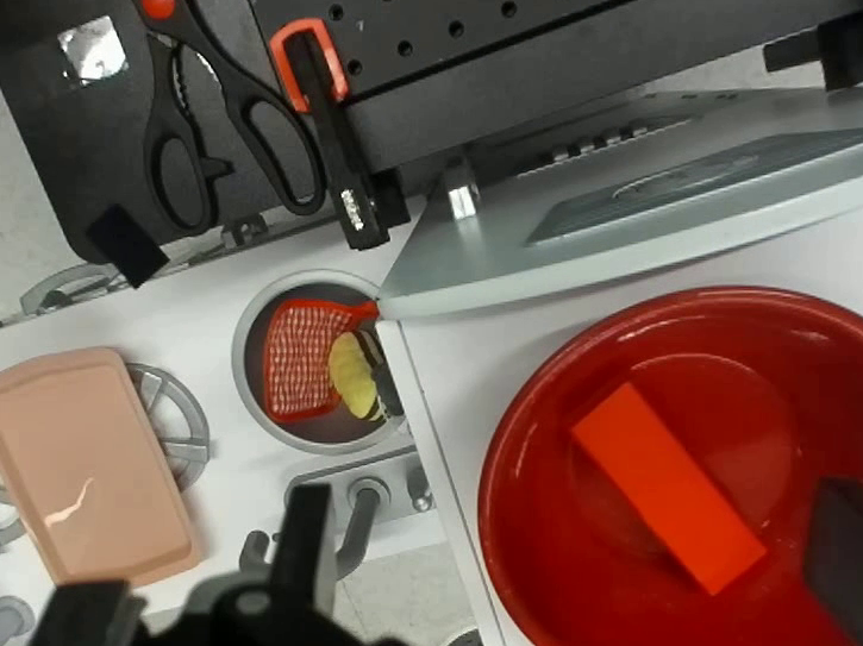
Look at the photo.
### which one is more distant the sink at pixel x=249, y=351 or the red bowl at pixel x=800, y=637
sink

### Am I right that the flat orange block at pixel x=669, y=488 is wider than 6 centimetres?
no

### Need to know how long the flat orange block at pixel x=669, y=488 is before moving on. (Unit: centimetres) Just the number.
9

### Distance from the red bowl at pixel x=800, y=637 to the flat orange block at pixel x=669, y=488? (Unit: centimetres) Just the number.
7

